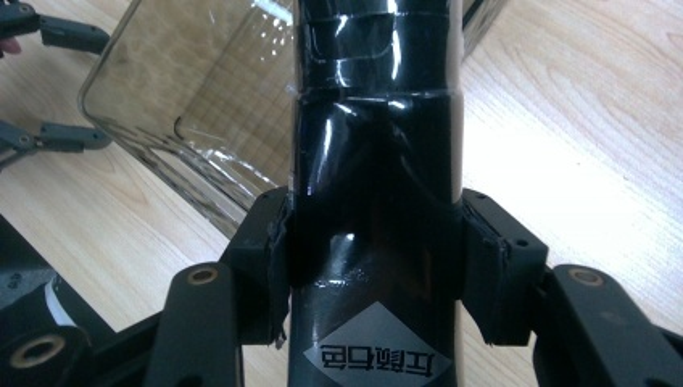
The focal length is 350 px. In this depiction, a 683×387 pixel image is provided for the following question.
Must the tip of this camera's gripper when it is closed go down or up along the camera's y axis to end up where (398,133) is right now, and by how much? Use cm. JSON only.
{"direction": "up", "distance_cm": 1.9}

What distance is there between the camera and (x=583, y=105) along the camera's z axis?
0.20 meters

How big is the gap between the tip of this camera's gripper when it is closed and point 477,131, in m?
0.14

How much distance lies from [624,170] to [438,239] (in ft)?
0.61

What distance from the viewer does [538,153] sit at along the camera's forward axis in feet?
0.69

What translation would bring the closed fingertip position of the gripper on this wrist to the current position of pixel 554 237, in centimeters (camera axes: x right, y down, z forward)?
(11.8, 2.0, 9.4)

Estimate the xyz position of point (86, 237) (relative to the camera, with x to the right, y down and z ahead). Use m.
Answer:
(-0.206, 0.036, 0.281)

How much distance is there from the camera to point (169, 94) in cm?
24.4

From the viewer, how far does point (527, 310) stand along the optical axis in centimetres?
7.3

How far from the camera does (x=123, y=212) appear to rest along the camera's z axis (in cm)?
27.4

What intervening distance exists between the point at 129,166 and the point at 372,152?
0.27m

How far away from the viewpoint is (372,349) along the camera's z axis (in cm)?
7.7

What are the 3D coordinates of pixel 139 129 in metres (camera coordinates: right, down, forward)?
(-0.138, -0.043, 0.239)

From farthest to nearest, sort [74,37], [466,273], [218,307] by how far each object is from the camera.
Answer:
[74,37], [466,273], [218,307]

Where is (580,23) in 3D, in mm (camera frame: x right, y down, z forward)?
(141, -100, 205)

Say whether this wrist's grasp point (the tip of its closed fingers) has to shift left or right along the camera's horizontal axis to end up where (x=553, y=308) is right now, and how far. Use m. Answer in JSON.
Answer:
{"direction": "right", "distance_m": 0.031}

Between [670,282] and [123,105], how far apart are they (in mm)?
337

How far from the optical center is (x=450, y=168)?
0.08 metres

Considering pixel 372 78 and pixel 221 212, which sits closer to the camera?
pixel 372 78

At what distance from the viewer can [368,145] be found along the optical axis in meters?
0.07

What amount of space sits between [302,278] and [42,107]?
33.6 centimetres

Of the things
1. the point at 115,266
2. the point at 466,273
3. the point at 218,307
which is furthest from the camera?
the point at 115,266

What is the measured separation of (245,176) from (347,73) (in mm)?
190

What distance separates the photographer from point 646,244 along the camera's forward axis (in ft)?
0.64

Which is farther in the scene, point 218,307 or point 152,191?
point 152,191

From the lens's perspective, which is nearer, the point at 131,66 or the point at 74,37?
the point at 131,66

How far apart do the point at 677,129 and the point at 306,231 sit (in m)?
0.23
